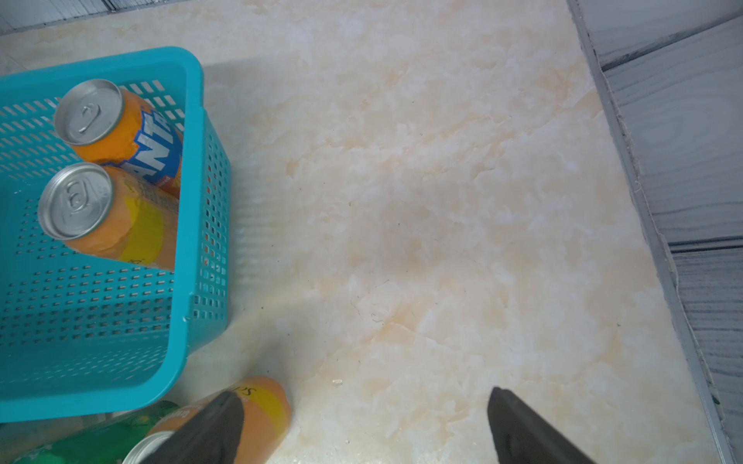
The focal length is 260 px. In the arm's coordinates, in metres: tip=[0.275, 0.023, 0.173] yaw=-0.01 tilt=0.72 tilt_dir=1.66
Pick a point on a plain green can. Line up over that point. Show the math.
Plain green can: at (101, 443)
Where the gripper would land: (382, 346)
Gap right in the picture ≈ -0.196 m
Gap up in the picture ≈ -0.056 m
Picture right, in the arm's axes = (cos(yaw), sin(yaw)) = (cos(-0.01), sin(-0.01)) = (1.000, -0.010)
Picture up, in the arm's axes = (-sin(yaw), cos(yaw)) = (0.010, 1.000)
Move = gap right × picture right + gap up × picture up = -0.196 × (1.000, -0.010) + (-0.056) × (0.010, 1.000) = (-0.197, -0.054) m
Goal = tip + move = (0.275, 0.023) + (-0.197, -0.054) = (0.078, -0.031) m
Length of the move = √((-0.197)² + (-0.054)²) = 0.204 m
Lined up before moving (within 0.02 m)? 0.204 ≥ 0.02, so no
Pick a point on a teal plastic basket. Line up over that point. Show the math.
Teal plastic basket: at (104, 324)
Where the gripper would land: (382, 346)
Gap right in the picture ≈ -0.302 m
Gap up in the picture ≈ 0.016 m
Picture right, in the arm's axes = (cos(yaw), sin(yaw)) = (cos(-0.01), sin(-0.01)) = (1.000, -0.010)
Picture up, in the arm's axes = (-sin(yaw), cos(yaw)) = (0.010, 1.000)
Move = gap right × picture right + gap up × picture up = -0.302 × (1.000, -0.010) + 0.016 × (0.010, 1.000) = (-0.302, 0.019) m
Goal = tip + move = (0.275, 0.023) + (-0.302, 0.019) = (-0.027, 0.042) m
Length of the move = √((-0.302)² + 0.019²) = 0.303 m
Lined up before moving (within 0.02 m)? 0.303 ≥ 0.02, so no
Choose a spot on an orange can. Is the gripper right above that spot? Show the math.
Orange can: at (104, 211)
Where the gripper would land: (382, 346)
Gap right in the picture ≈ -0.185 m
Gap up in the picture ≈ 0.089 m
Picture right, in the arm's axes = (cos(yaw), sin(yaw)) = (cos(-0.01), sin(-0.01)) = (1.000, -0.010)
Picture up, in the arm's axes = (-sin(yaw), cos(yaw)) = (0.010, 1.000)
Move = gap right × picture right + gap up × picture up = -0.185 × (1.000, -0.010) + 0.089 × (0.010, 1.000) = (-0.184, 0.091) m
Goal = tip + move = (0.275, 0.023) + (-0.184, 0.091) = (0.091, 0.114) m
Length of the move = √((-0.184)² + 0.091²) = 0.205 m
Lined up (within 0.02 m)? 0.205 ≥ 0.02, so no
